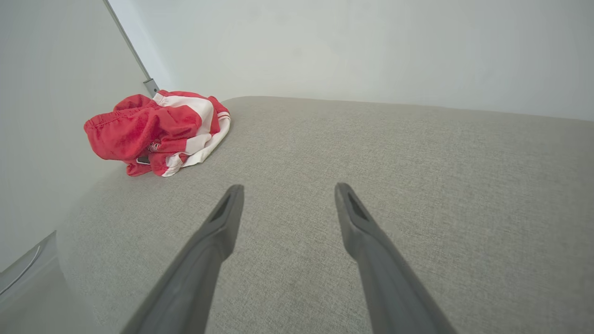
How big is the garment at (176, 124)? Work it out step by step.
True size ≈ 21.3 cm
Edge pixels: (100, 157), (222, 105)
Size in the image = √((222 - 100)² + (157 - 105)²) = 133 px
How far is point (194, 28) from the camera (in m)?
0.745
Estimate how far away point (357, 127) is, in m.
0.330
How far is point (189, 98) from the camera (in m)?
0.389
